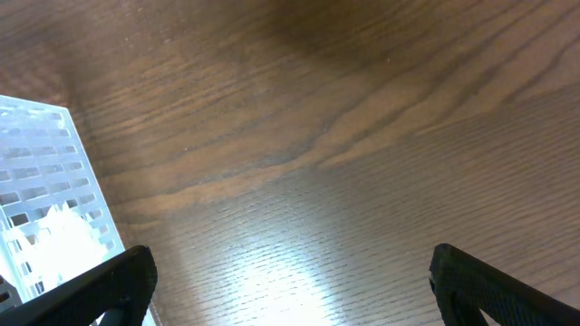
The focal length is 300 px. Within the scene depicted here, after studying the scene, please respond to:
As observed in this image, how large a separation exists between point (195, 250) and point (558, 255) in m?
0.287

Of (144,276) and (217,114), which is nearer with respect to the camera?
(144,276)

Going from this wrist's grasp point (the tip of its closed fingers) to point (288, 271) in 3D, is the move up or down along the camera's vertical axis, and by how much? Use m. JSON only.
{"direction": "down", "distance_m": 0.055}

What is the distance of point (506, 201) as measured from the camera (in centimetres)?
22.3

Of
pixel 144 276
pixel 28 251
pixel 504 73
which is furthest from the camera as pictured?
pixel 504 73

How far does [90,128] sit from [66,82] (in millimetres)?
41

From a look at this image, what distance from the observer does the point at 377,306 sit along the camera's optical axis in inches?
9.40

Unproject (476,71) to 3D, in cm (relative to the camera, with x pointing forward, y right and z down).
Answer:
(21.6, 14.0, -6.7)

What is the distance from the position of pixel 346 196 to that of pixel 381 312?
3.98 inches

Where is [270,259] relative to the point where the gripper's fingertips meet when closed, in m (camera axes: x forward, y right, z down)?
(0.147, -0.014, 0.045)

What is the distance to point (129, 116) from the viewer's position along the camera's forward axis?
238mm

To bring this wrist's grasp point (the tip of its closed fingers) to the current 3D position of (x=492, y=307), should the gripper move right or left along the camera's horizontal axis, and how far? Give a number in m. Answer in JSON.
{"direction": "right", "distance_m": 0.050}

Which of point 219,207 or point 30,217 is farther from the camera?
point 219,207

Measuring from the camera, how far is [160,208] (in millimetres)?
244

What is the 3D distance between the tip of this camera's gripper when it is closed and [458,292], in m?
0.051

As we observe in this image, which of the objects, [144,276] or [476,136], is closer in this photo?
[144,276]

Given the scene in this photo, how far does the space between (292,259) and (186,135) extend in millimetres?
132

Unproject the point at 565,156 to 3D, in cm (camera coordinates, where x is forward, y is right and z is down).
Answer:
(21.7, 20.7, -0.4)

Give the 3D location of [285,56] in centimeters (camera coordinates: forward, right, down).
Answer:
(22.5, -0.2, -8.1)

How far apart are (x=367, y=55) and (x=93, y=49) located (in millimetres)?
217

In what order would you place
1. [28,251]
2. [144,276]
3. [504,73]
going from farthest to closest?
[504,73] → [28,251] → [144,276]

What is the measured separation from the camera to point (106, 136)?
0.792 ft

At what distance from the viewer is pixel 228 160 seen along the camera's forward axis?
0.773 feet

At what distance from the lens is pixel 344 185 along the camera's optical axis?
23.1 cm

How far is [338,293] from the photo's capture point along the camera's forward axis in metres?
0.240

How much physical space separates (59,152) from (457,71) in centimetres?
30.5

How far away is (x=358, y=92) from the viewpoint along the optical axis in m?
0.223
